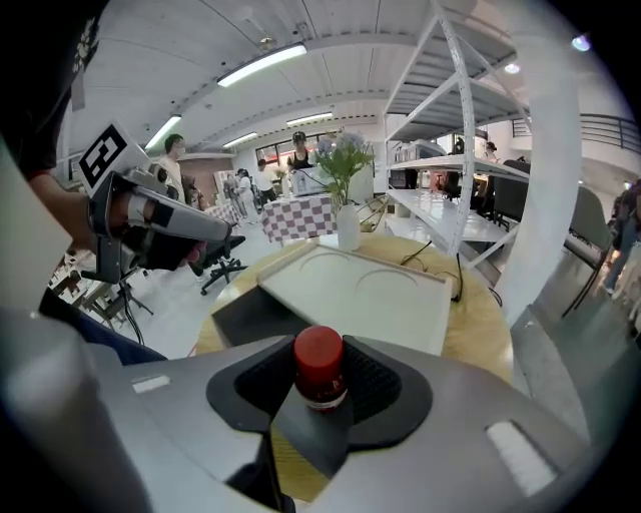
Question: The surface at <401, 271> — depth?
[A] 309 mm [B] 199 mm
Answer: B

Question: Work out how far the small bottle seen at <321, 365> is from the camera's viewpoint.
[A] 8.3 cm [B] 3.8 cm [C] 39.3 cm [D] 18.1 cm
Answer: A

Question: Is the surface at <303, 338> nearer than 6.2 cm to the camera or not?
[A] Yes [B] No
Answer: B

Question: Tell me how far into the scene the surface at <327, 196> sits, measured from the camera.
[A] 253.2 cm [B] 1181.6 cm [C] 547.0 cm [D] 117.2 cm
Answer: D

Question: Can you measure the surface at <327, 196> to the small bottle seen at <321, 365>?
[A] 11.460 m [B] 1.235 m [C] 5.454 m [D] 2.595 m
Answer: B

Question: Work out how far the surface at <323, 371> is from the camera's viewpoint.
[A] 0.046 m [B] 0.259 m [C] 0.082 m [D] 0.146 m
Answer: C

